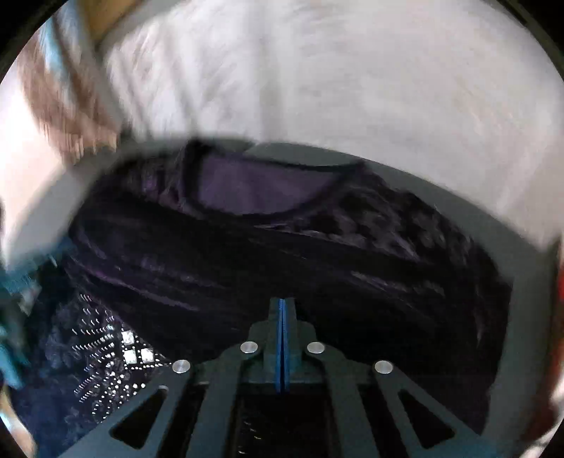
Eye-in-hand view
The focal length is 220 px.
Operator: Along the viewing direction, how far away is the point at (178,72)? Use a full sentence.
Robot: The camera is separated from the point at (178,72) by 22.0 centimetres.
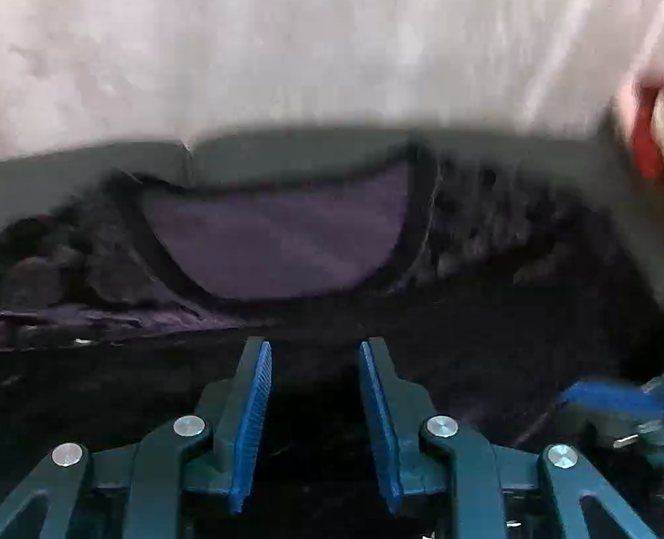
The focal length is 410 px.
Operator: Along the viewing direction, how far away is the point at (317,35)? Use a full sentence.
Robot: The camera is separated from the point at (317,35) by 26.4 centimetres.
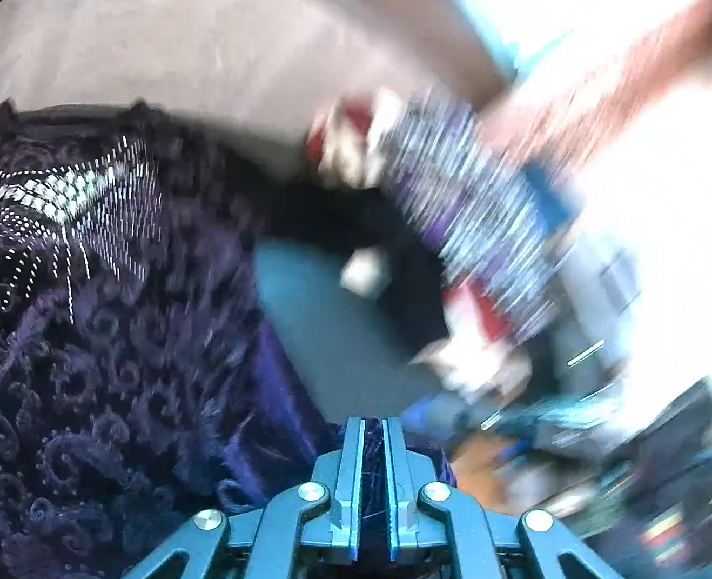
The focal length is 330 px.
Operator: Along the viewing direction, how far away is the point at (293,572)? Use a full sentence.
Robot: The camera is separated from the point at (293,572) by 4.4 centimetres.
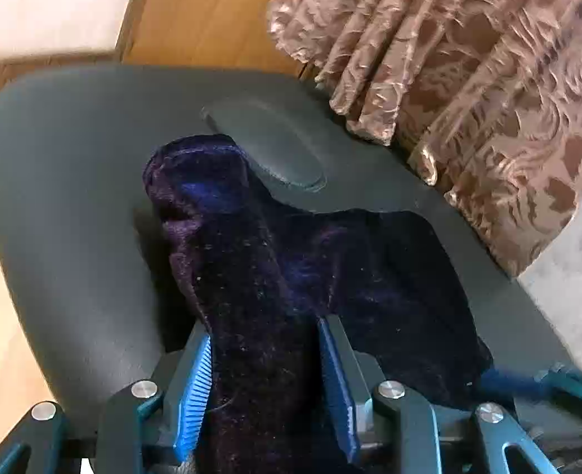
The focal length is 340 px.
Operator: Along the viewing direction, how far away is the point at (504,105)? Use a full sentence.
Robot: The camera is separated from the point at (504,105) by 36.7 centimetres.
